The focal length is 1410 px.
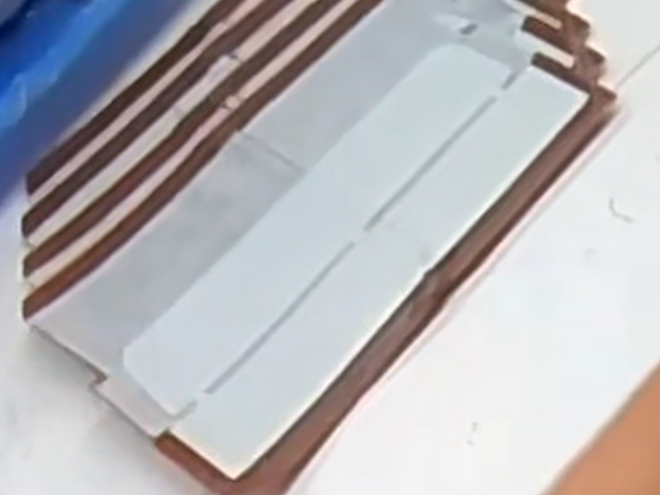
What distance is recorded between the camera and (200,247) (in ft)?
1.859

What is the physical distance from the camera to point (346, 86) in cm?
61.8

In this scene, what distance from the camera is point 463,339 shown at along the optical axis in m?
0.538

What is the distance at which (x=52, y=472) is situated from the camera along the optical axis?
51.7 cm

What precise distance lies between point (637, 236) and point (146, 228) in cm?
20.0

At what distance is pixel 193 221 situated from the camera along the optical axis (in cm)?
57.5

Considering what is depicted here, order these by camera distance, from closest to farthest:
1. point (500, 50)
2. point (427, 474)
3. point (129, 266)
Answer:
point (427, 474) → point (129, 266) → point (500, 50)

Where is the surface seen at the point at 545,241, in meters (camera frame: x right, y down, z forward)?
(0.087, -0.003, 0.565)

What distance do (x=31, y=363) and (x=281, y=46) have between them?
0.187 m

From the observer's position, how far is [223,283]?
1.822 feet

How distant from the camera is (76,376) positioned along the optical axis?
532 mm

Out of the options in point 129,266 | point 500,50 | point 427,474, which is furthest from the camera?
point 500,50

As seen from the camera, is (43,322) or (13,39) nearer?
(43,322)

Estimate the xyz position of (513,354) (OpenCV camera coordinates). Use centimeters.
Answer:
(7.0, 4.1, 53.5)

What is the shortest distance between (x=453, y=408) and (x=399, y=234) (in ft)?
0.278

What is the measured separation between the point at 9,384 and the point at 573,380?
0.214m

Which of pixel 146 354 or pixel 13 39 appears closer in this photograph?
pixel 146 354

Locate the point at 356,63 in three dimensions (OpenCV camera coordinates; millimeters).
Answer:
(12, -82, 627)

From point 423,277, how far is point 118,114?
0.161 m

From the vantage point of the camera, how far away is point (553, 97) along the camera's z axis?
61.3 cm

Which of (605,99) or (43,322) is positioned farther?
(605,99)

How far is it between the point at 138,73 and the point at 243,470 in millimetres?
216

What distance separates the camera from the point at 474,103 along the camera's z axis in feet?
2.008
